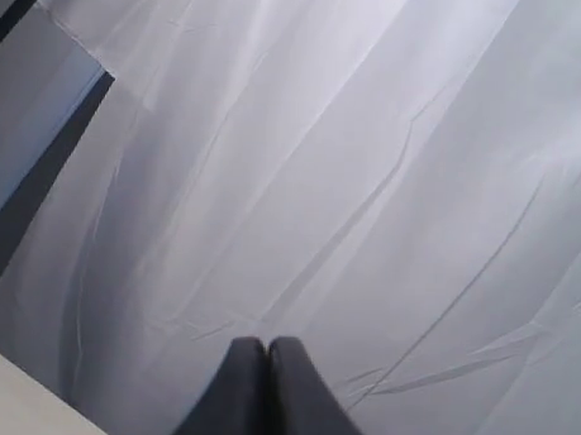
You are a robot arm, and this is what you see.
[request] Estimate the true distance between the white cloth at (428, 129) and the spot at (243, 96). I need it in cm.
[reply] ~24.8 cm
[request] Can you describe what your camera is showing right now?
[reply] Most of my view is filled by a pale, wrinkled sheet that hangs at a slant, with long creases running across it. A dark strip shows at the left edge, and there is a light beige surface in the lower left corner. The dark, blurry tip of my gripper pokes up at the bottom.
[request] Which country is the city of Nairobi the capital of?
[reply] Kenya
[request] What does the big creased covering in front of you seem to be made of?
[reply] Thin fabric or plastic sheeting
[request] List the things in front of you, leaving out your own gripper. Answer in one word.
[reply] Sheeting
[request] I'd like the distance from the camera to the white cloth at (428, 129). I need it in cm.
[reply] ~82.5 cm
[request] In the actual world, the spot at (384, 76) is how far from the spot at (177, 201) in cm?
[reply] ~32.5 cm
